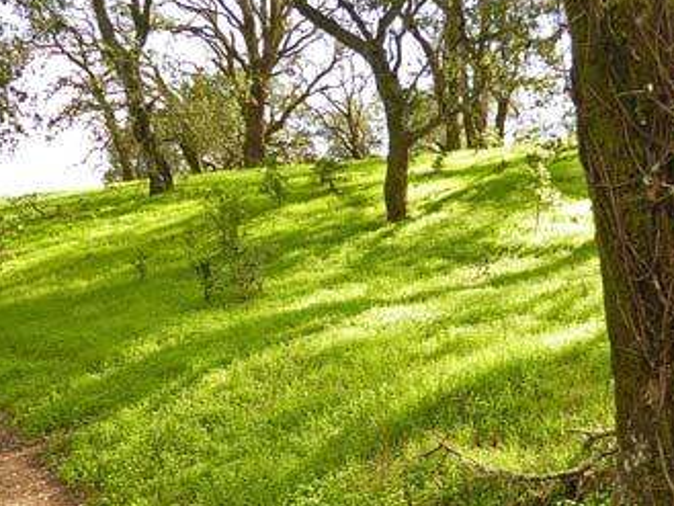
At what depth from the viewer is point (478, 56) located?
21332mm

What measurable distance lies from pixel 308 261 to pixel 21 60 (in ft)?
30.7

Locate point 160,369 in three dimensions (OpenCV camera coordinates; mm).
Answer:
(-3111, 2060, 14802)

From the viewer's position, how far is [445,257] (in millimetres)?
20623

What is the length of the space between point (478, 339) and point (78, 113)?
700 inches

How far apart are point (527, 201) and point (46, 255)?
15120 mm

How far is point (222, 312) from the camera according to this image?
18043 millimetres

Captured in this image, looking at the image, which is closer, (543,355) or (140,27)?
(543,355)

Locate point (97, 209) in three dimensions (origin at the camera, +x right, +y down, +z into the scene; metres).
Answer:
(-9.31, -1.67, 32.48)

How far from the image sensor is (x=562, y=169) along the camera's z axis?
28896 mm

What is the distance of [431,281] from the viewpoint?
18222 mm

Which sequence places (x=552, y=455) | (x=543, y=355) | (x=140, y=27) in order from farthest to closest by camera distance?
(x=140, y=27) > (x=543, y=355) > (x=552, y=455)

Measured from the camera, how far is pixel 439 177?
30.8m

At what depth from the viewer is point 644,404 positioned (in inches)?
215

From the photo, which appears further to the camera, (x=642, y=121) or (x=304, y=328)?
(x=304, y=328)

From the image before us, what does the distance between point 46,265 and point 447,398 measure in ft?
59.3

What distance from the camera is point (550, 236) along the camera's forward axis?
2086cm

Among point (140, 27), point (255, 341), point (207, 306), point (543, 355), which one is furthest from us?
point (140, 27)

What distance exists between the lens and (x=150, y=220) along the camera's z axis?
95.1 feet

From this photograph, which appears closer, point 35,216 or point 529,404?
point 529,404

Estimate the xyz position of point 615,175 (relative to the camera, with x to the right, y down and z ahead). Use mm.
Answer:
(1778, -497, 5344)

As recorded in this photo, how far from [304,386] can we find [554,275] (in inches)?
276

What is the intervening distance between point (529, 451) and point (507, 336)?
4227 mm
